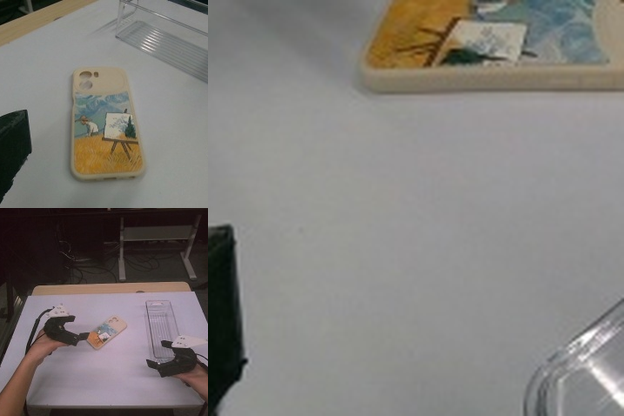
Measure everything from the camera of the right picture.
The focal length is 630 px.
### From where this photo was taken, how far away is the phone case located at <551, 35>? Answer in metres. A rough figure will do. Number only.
0.28

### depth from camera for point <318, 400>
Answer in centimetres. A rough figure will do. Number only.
19

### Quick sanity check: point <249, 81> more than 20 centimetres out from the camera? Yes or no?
Yes.

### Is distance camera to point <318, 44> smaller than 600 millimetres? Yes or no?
Yes.

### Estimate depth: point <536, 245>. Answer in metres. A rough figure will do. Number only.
0.21

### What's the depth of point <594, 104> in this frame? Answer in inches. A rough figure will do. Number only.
10

